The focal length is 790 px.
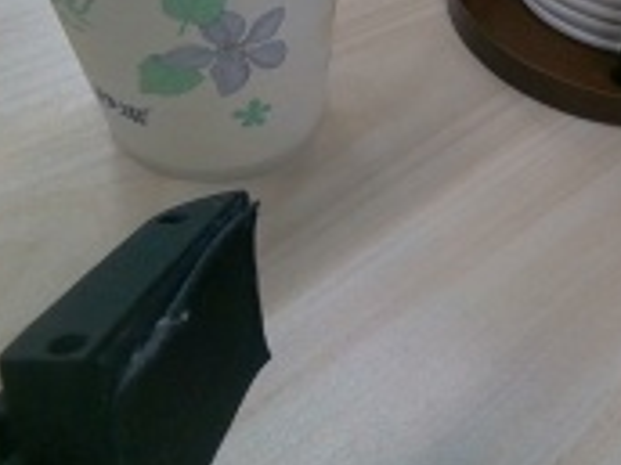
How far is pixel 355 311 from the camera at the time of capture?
0.558 feet

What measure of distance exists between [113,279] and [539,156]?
0.463 ft

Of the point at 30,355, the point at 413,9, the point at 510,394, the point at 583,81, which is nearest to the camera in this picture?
the point at 30,355

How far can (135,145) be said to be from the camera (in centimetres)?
18.8

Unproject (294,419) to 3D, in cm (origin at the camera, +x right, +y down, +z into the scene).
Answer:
(-0.2, 3.6, 15.6)

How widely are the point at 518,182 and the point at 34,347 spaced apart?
5.62 inches

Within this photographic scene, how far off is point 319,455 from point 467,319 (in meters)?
0.042

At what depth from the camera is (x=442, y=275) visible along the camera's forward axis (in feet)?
0.574

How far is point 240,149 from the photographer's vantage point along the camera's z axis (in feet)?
0.604

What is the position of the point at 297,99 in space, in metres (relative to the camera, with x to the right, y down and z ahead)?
(-0.002, -0.030, 0.180)

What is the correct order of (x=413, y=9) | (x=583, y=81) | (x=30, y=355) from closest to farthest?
1. (x=30, y=355)
2. (x=583, y=81)
3. (x=413, y=9)

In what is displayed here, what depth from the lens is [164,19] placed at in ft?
0.486

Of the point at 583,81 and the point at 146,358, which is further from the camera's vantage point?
the point at 583,81

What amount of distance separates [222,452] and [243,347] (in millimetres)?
65

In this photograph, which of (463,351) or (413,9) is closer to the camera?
(463,351)

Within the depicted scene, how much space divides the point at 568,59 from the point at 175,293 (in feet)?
0.515

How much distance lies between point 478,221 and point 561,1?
0.070 meters

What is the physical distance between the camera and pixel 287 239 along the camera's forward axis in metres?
0.182

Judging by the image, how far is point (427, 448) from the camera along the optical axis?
0.496ft

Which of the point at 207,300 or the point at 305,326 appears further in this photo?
the point at 305,326

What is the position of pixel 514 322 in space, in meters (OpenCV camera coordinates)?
(0.044, 0.020, 0.167)

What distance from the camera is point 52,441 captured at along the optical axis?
7.1 centimetres

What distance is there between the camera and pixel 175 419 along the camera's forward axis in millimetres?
80
